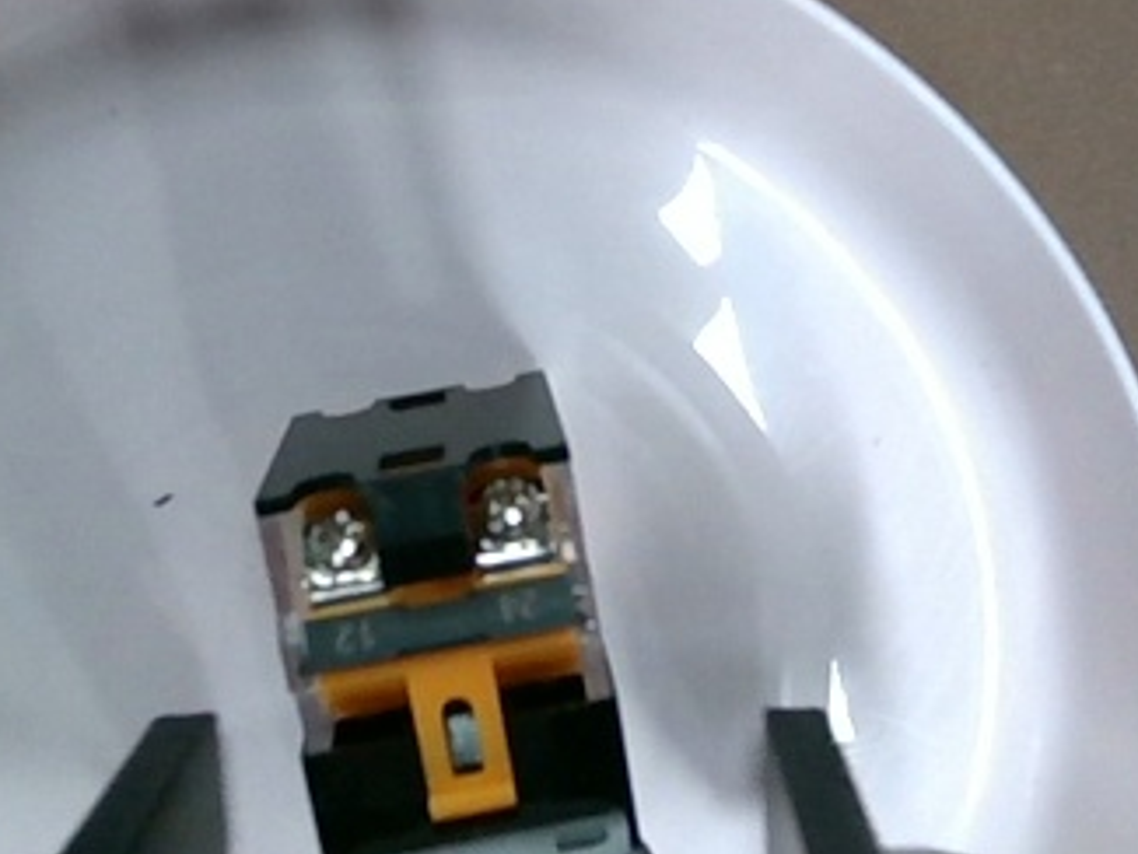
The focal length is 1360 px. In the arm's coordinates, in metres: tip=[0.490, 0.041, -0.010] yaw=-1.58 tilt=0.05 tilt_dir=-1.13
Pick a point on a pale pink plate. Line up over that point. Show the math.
Pale pink plate: pixel (992, 236)
Where the gripper would land: (489, 768)
Gap right in the picture ≈ 0.054 m
Gap up in the picture ≈ 0.066 m
Picture right, in the arm's axes = (cos(yaw), sin(yaw)) = (cos(-1.58), sin(-1.58)) = (-0.009, -1.000)
Picture up, in the arm's axes = (-sin(yaw), cos(yaw)) = (1.000, -0.009)
Move = gap right × picture right + gap up × picture up = 0.054 × (-0.009, -1.000) + 0.066 × (1.000, -0.009) = (0.066, -0.055) m
New position = tip + move = (0.490, 0.041) + (0.066, -0.055) = (0.556, -0.014) m
Distance to move = √(0.066² + (-0.055)²) = 0.086 m
Lined up to begin with (within 0.02 m)? 0.086 ≥ 0.02, so no
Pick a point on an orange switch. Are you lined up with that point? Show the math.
Orange switch: pixel (449, 691)
Where the gripper would land: (489, 768)
Gap right in the picture ≈ -0.003 m
Gap up in the picture ≈ 0.025 m
Picture right, in the arm's axes = (cos(yaw), sin(yaw)) = (cos(-1.58), sin(-1.58)) = (-0.009, -1.000)
Picture up, in the arm's axes = (-sin(yaw), cos(yaw)) = (1.000, -0.009)
Move = gap right × picture right + gap up × picture up = -0.003 × (-0.009, -1.000) + 0.025 × (1.000, -0.009) = (0.025, 0.003) m
New position = tip + move = (0.490, 0.041) + (0.025, 0.003) = (0.515, 0.044) m
Distance to move = √(0.025² + 0.003²) = 0.025 m
Lined up (within 0.02 m)? 0.025 ≥ 0.02, so no
